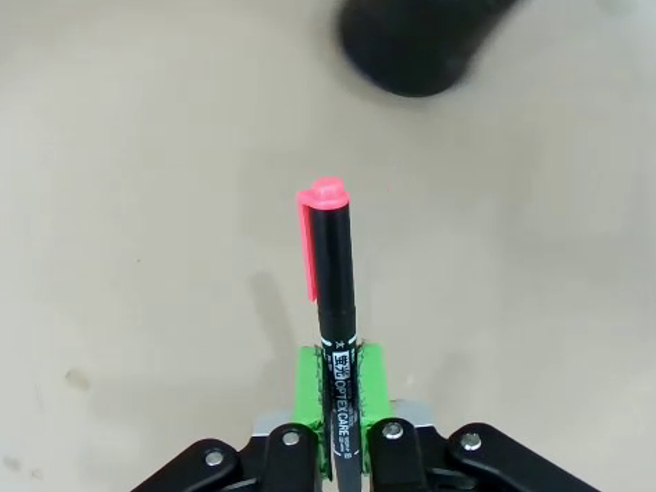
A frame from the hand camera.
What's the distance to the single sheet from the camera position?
I can't answer that: there isn't a single sheet in the photo.

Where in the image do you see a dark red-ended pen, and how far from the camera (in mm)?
(332,280), 132 mm

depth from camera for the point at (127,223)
222 mm

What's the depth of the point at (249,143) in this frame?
237 mm

